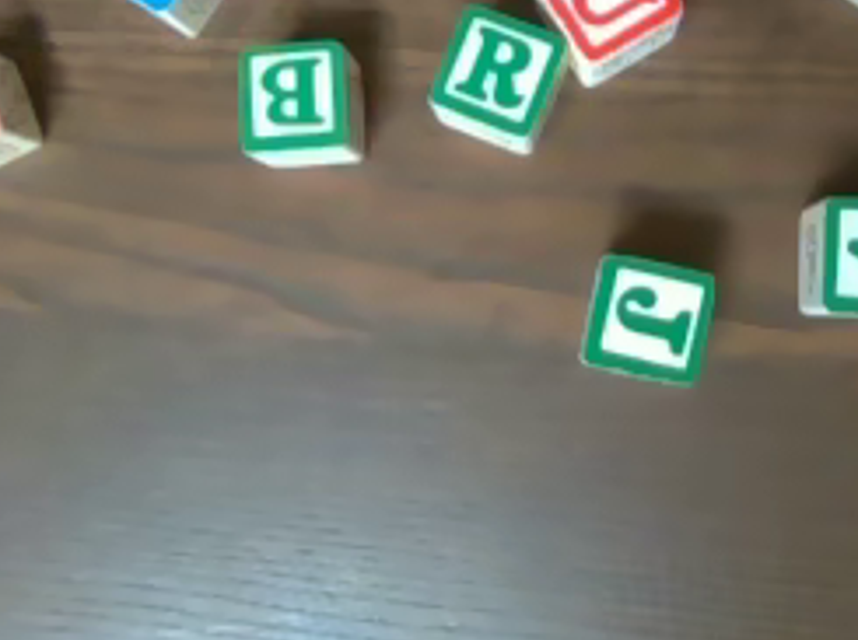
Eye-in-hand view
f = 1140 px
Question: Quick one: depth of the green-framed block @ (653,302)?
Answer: 299 mm

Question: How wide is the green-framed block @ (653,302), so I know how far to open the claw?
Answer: 31 mm

